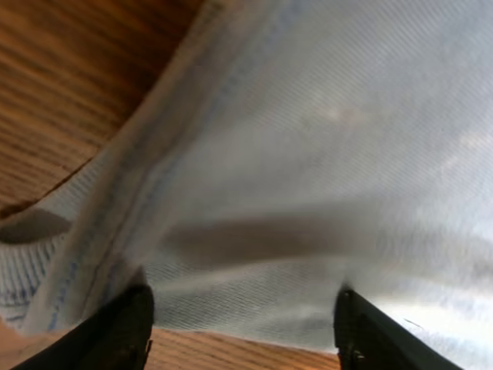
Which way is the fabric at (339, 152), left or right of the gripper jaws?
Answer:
Right, no doubt.
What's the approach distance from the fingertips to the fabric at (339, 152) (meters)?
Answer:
Approximately 0.008 meters.
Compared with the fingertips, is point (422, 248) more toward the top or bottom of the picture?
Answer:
Point (422, 248) is nearer the top of the picture than the fingertips.
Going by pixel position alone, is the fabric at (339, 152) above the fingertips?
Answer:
Yes.
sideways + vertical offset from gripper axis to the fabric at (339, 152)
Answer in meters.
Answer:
You'd move 0.024 meters right and 0.043 meters up.
